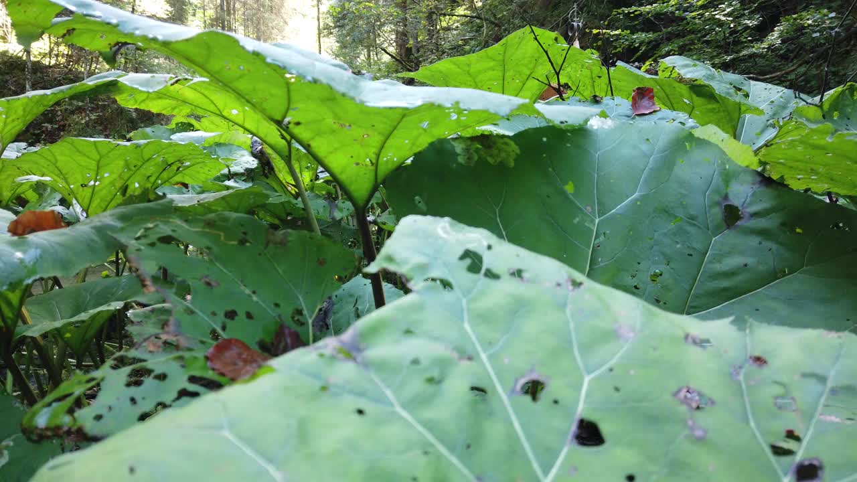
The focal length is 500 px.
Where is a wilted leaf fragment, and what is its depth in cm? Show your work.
Position in the image: (235, 359)
Endpoints: (205, 355), (299, 339)
Apparent size = √((299 - 205)² + (355 - 339)²) = 95 px
True size ≈ 8.0 cm
Depth = focal length · true size / apparent size = 500 · 8.0 / 95 = 42.1 cm
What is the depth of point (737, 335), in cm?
35.9
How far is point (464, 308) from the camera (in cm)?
35.6
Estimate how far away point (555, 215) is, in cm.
57.8
